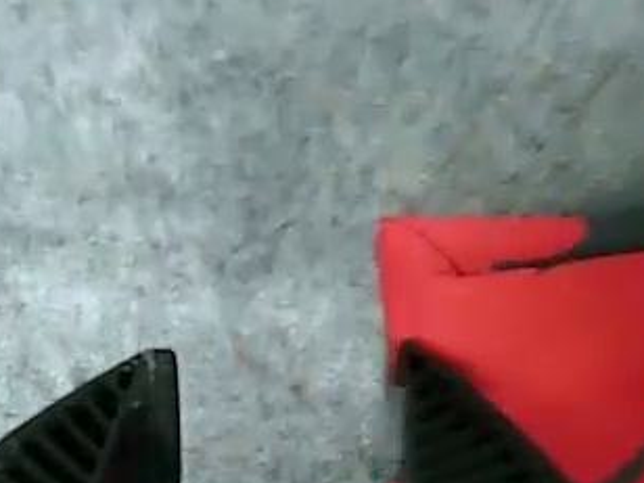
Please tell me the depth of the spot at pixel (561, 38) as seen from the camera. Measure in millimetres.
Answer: 131 millimetres
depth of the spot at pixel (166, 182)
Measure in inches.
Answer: 5.2 inches
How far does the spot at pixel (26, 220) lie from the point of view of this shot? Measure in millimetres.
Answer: 131 millimetres
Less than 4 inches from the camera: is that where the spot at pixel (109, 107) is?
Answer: no
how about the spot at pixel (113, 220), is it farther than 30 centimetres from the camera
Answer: no
